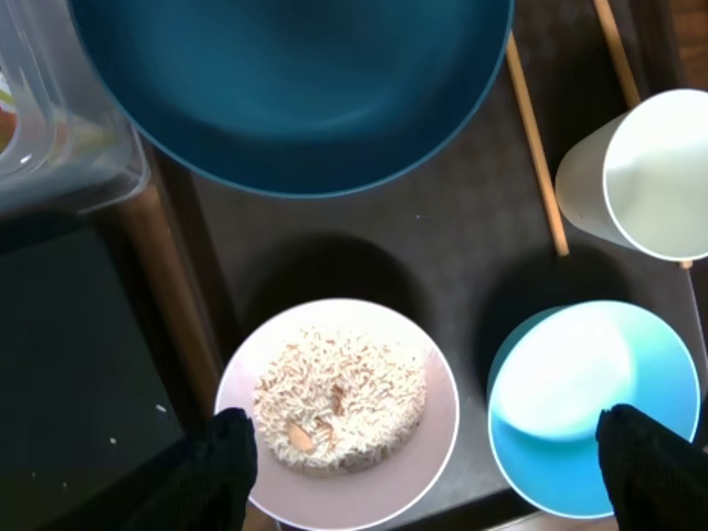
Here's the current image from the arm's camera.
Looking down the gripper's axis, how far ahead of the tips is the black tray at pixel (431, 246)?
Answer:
194 millimeters
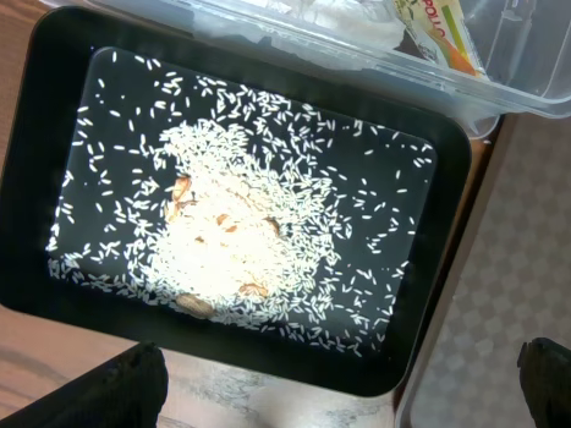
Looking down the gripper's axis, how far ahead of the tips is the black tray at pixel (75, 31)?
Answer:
199 millimeters
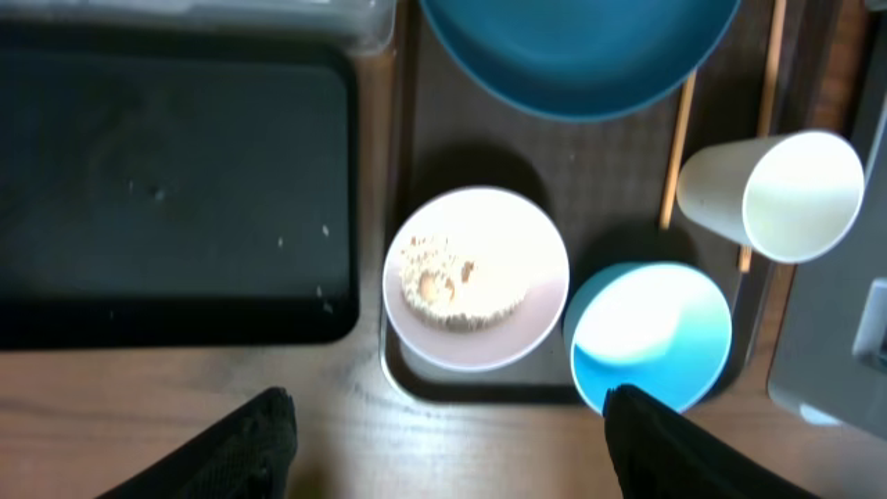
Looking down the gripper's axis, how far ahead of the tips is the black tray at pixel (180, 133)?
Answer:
220 millimeters
